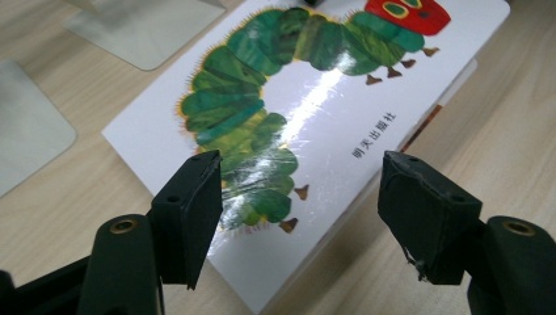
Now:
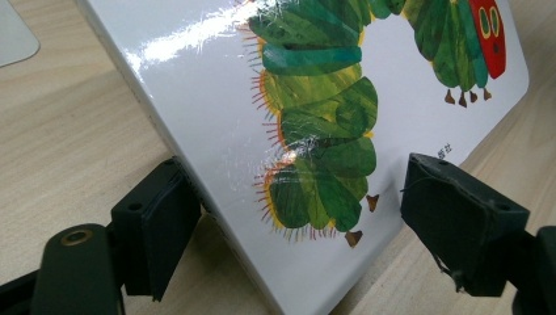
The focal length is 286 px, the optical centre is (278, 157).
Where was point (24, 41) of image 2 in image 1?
[67, 134]
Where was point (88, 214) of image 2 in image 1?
hidden
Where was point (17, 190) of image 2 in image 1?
[76, 248]
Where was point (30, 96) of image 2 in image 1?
[75, 175]
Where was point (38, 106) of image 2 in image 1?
[81, 182]
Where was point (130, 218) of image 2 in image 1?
on the gripper
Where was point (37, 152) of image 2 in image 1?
[84, 217]
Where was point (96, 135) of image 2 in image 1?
[121, 195]
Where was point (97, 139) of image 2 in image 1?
[122, 197]
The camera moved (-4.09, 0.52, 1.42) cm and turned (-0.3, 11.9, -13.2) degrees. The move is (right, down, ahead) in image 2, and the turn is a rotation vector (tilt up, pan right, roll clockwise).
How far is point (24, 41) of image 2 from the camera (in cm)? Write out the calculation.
In image 1: (67, 134)
Lens distortion: small
Corrected for the turn = (67, 134) rotated by (0.3, -11.9, 13.2) degrees = (-28, 62)
Shift in x = -28 − 24 = -52 px
Pixels from centre = -28 − 278 = -306 px
Depth = (focal length × move right − pixels from centre × move ahead) ÷ shift = (286 × (-4.09) − (-306) × 1.42) ÷ (-52) = (-1169.74 − (-434.52)) ÷ (-52) = -735.22 ÷ (-52) = 14.1 cm
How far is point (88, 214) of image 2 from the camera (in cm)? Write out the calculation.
In image 1: hidden, so can't triangulate
Depth ≈ 10.1 cm
